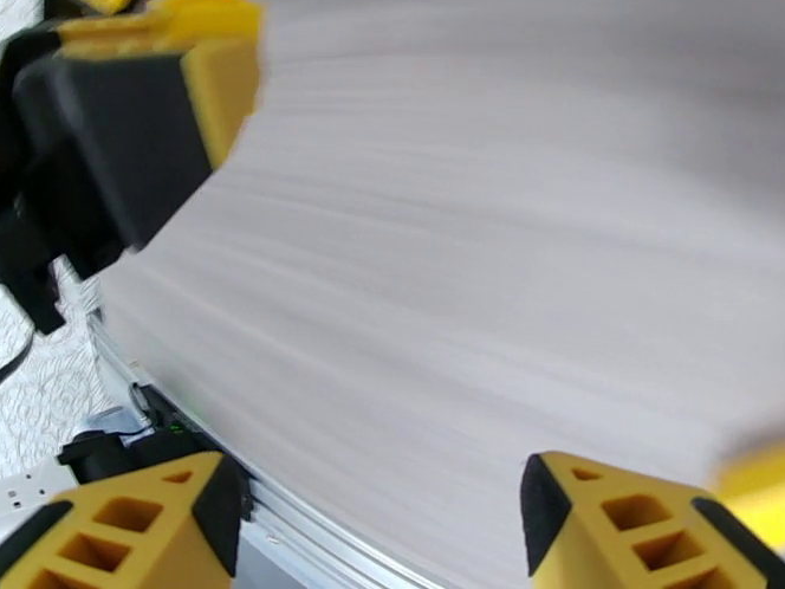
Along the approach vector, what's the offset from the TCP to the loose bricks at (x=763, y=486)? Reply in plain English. The approach-axis offset between the TCP and the loose bricks at (x=763, y=486) is 0.3in.
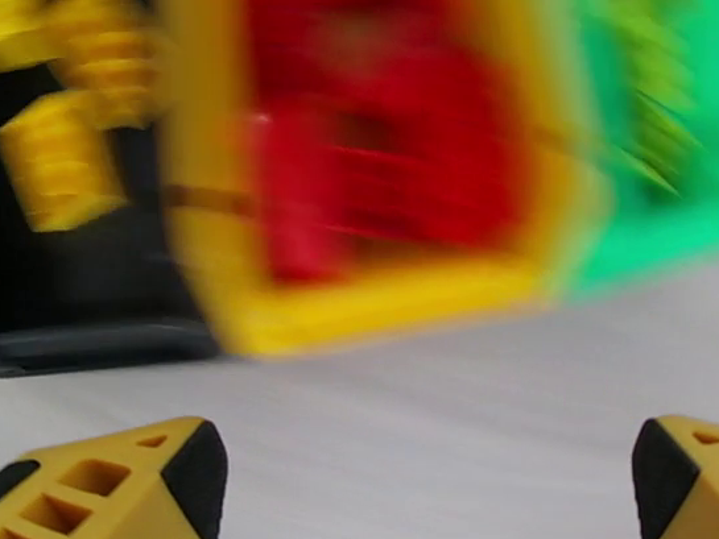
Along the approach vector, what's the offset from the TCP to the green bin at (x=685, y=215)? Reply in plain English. The approach-axis offset between the TCP and the green bin at (x=685, y=215) is 5.5in.
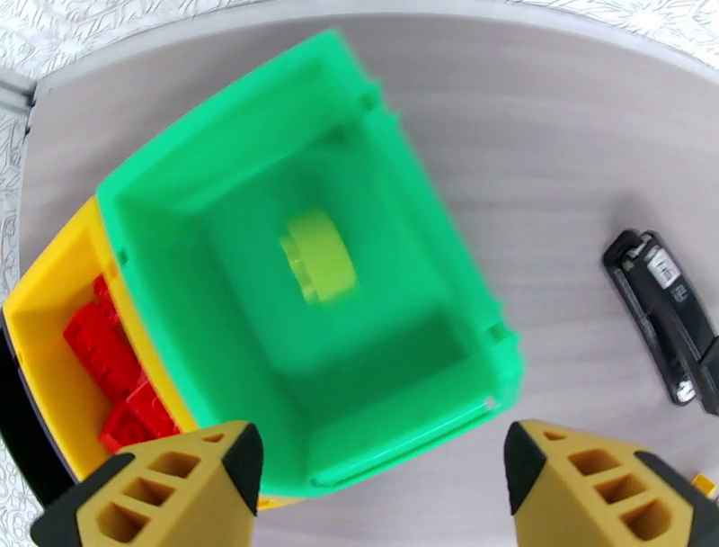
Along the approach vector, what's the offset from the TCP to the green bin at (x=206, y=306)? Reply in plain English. The approach-axis offset between the TCP and the green bin at (x=206, y=306) is 3.2in.
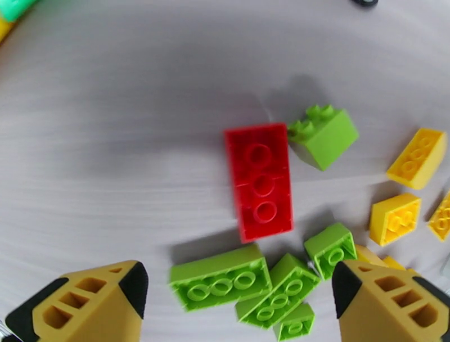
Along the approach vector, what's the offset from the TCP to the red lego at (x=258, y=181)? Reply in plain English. The approach-axis offset between the TCP and the red lego at (x=258, y=181) is 1.9in.
